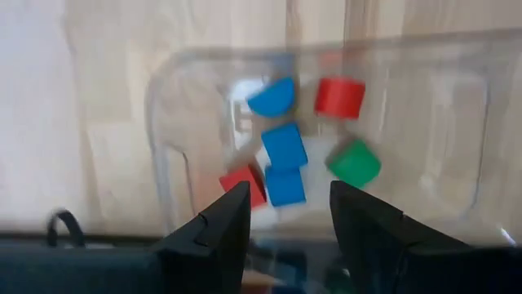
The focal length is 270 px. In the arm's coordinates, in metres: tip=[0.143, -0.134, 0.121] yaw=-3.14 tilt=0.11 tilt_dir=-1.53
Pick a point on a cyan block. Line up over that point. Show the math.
Cyan block: at (281, 139)
Spot straight below the gripper: (276, 142)
Error right in the image: about 0.004 m
Error up in the image: about 0.003 m
Image right, in the arm's axes = (cos(yaw), sin(yaw)) = (cos(-3.14), sin(-3.14)) = (-1.000, -0.002)
Image up, in the arm's axes = (-sin(yaw), cos(yaw)) = (0.002, -1.000)
Move = error right * image right + error up * image up = 0.004 * (-1.000, -0.002) + 0.003 * (0.002, -1.000) = (-0.004, -0.003) m
New position = tip + move = (0.143, -0.134) + (-0.004, -0.003) = (0.139, -0.137) m
Distance to move = sqrt((-0.004)^2 + (-0.003)^2) = 0.005 m
Lined up already (within 0.02 m)? 0.005 < 0.02, so yes
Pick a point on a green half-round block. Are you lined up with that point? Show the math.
Green half-round block: at (354, 166)
Spot straight below the gripper: (276, 142)
Error right in the image: about 0.064 m
Error up in the image: about -0.020 m
Image right, in the arm's axes = (cos(yaw), sin(yaw)) = (cos(-3.14), sin(-3.14)) = (-1.000, -0.002)
Image up, in the arm's axes = (-sin(yaw), cos(yaw)) = (0.002, -1.000)
Move = error right * image right + error up * image up = 0.064 * (-1.000, -0.002) + (-0.020) * (0.002, -1.000) = (-0.064, 0.020) m
New position = tip + move = (0.143, -0.134) + (-0.064, 0.020) = (0.079, -0.114) m
Distance to move = sqrt((-0.064)^2 + 0.020^2) = 0.067 m
Lined up (within 0.02 m)? 0.067 >= 0.02, so no
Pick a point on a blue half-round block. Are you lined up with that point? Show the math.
Blue half-round block: at (271, 102)
Spot straight below the gripper: (276, 142)
Error right in the image: about -0.005 m
Error up in the image: about 0.032 m
Image right, in the arm's axes = (cos(yaw), sin(yaw)) = (cos(-3.14), sin(-3.14)) = (-1.000, -0.002)
Image up, in the arm's axes = (-sin(yaw), cos(yaw)) = (0.002, -1.000)
Move = error right * image right + error up * image up = -0.005 * (-1.000, -0.002) + 0.032 * (0.002, -1.000) = (0.005, -0.032) m
New position = tip + move = (0.143, -0.134) + (0.005, -0.032) = (0.148, -0.166) m
Distance to move = sqrt(0.005^2 + (-0.032)^2) = 0.032 m
Lined up (within 0.02 m)? 0.032 >= 0.02, so no
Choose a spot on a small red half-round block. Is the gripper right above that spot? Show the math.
Small red half-round block: at (245, 174)
Spot straight below the gripper: (276, 142)
Error right in the image: about -0.025 m
Error up in the image: about -0.027 m
Image right, in the arm's axes = (cos(yaw), sin(yaw)) = (cos(-3.14), sin(-3.14)) = (-1.000, -0.002)
Image up, in the arm's axes = (-sin(yaw), cos(yaw)) = (0.002, -1.000)
Move = error right * image right + error up * image up = -0.025 * (-1.000, -0.002) + (-0.027) * (0.002, -1.000) = (0.025, 0.027) m
New position = tip + move = (0.143, -0.134) + (0.025, 0.027) = (0.168, -0.107) m
Distance to move = sqrt(0.025^2 + 0.027^2) = 0.037 m
Lined up (within 0.02 m)? 0.037 >= 0.02, so no
